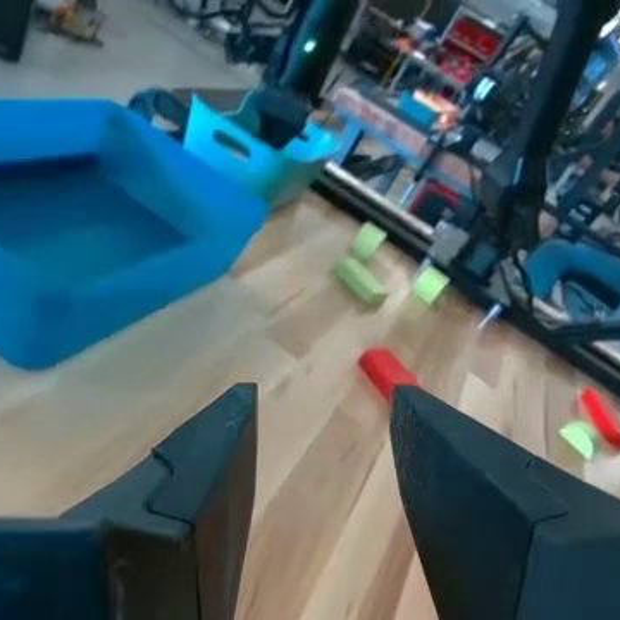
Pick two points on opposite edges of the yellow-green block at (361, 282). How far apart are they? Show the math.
True span: about 6.2 cm
Endpoints: (341, 262), (381, 302)
Apparent span = sqrt((381 - 341)^2 + (302 - 262)^2) = 57 px
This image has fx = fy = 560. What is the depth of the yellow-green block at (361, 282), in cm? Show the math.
Distance = focal length * true span / apparent span = 560 * 6.2 / 57 = 60.9 cm
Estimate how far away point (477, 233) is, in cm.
74.4
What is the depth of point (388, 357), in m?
0.483
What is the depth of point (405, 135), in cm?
172.9
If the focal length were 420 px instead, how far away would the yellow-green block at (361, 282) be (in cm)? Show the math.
Distance = focal length * true span / apparent span = 420 * 6.2 / 57 = 45.7 cm
